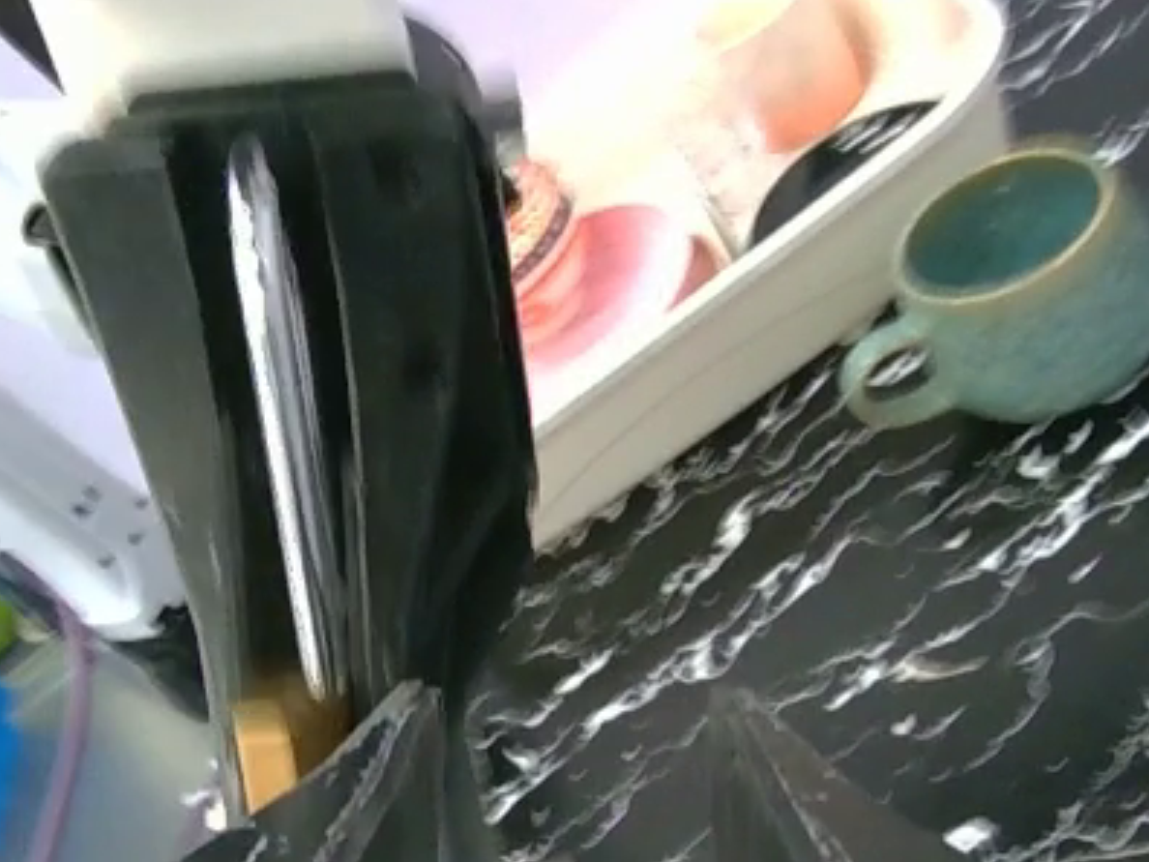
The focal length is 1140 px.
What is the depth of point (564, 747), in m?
0.56
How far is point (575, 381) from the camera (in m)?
0.58
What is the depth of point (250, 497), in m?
0.19
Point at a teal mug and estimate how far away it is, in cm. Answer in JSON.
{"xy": [1034, 294], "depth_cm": 44.5}
